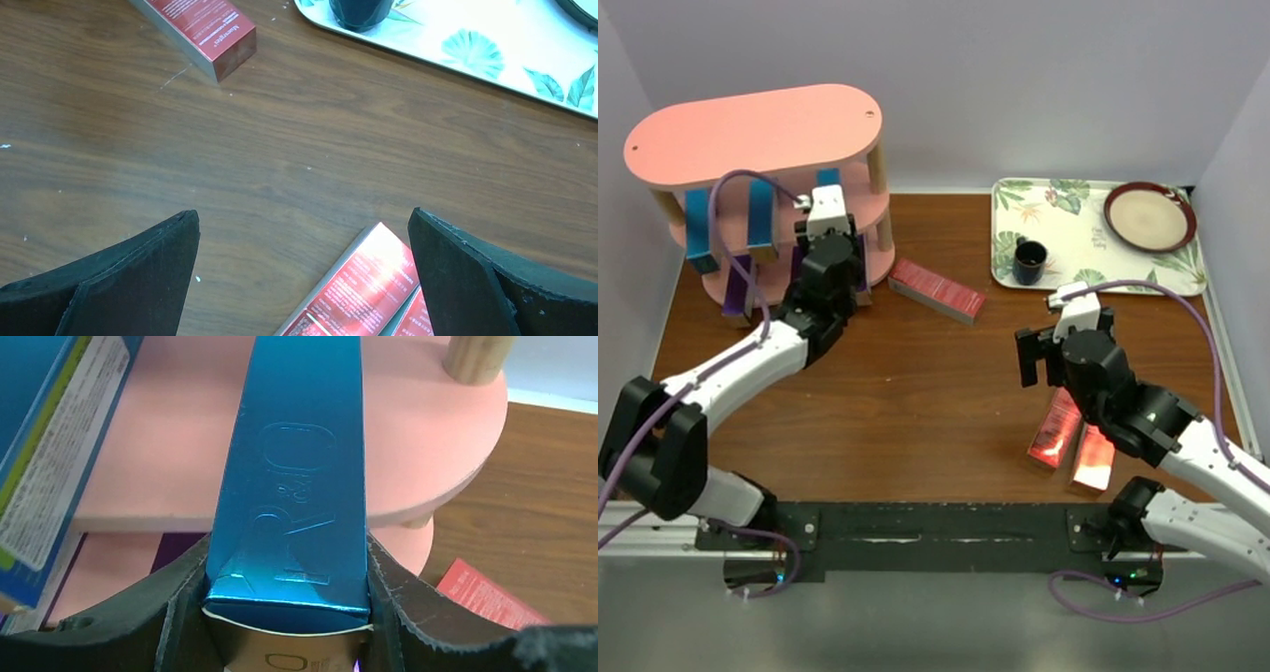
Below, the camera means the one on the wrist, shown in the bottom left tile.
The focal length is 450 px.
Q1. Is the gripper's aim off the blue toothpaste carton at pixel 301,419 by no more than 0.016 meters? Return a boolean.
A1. false

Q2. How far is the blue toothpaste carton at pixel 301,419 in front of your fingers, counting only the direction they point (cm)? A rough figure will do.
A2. The blue toothpaste carton at pixel 301,419 is 3 centimeters ahead.

